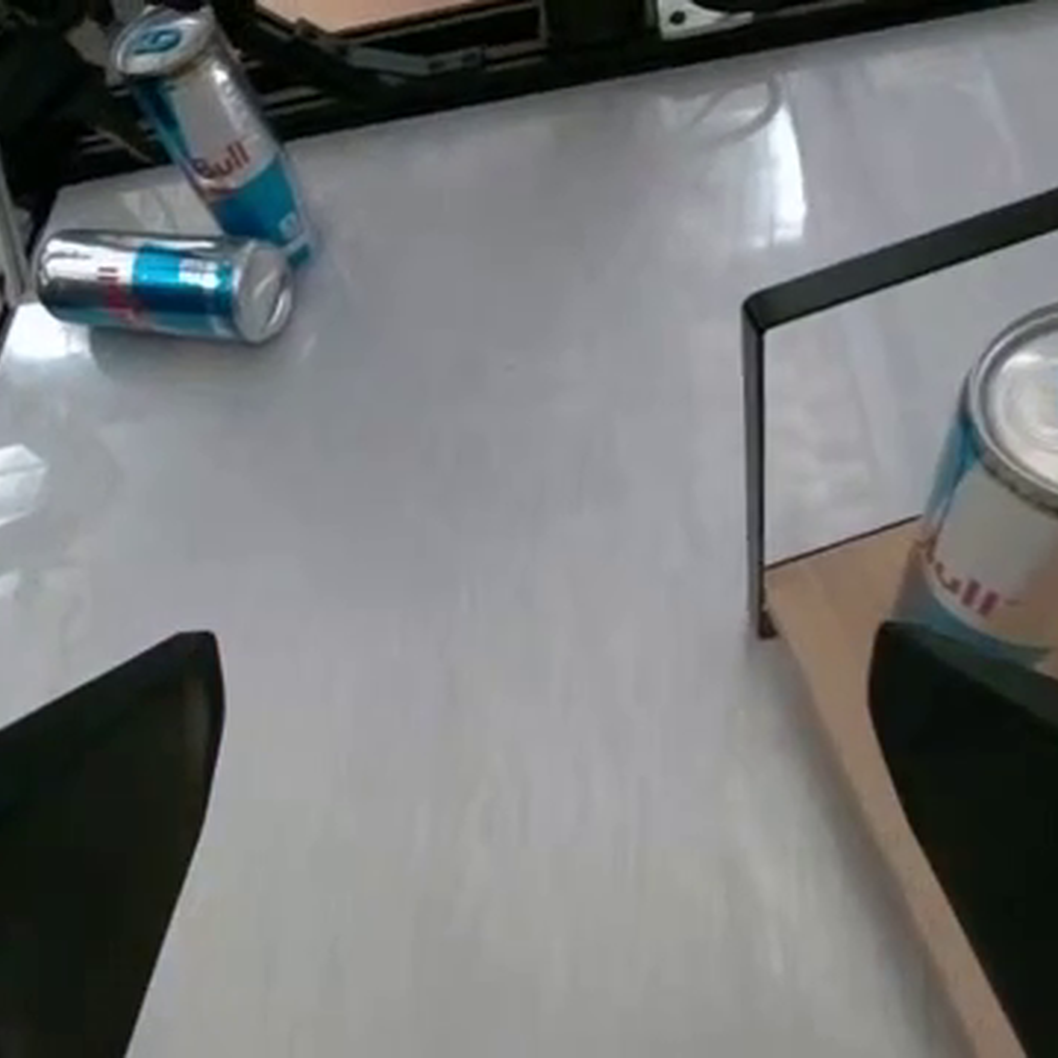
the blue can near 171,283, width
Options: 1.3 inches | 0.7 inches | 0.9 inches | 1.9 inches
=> 1.9 inches
